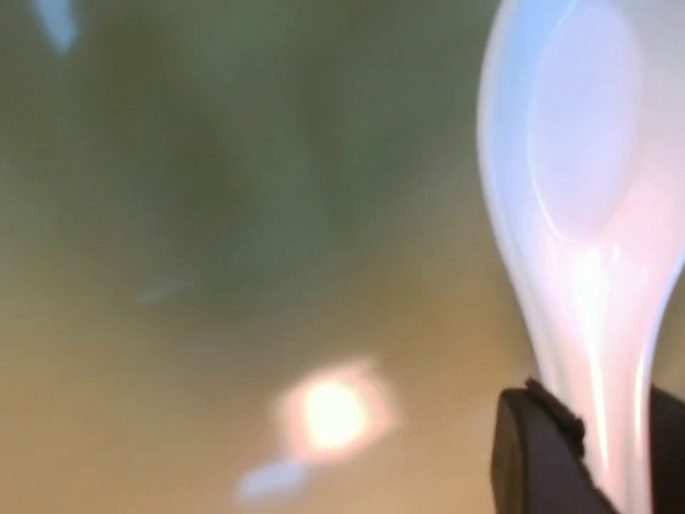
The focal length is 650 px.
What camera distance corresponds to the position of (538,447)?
3.61 inches

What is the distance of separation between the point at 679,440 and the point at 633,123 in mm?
130

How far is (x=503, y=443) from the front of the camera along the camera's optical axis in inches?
3.88

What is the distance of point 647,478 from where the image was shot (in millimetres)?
99

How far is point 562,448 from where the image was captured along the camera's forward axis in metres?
0.093

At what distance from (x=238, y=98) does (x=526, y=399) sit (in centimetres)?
12.6

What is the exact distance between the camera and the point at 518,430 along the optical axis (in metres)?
0.096

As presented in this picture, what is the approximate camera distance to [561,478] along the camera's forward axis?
0.087 metres

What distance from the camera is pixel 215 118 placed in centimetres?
19.0

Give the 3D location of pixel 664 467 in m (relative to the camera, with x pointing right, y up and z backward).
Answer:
(0.047, -0.030, -0.094)

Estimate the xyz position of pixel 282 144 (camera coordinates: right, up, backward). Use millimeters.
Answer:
(-18, 34, -197)

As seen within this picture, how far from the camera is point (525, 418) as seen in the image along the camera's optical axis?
0.098m

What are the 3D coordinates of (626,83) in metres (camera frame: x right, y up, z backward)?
(0.085, 0.052, -0.195)

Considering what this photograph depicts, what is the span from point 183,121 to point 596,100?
0.402 ft

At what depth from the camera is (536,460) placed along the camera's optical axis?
8.9cm
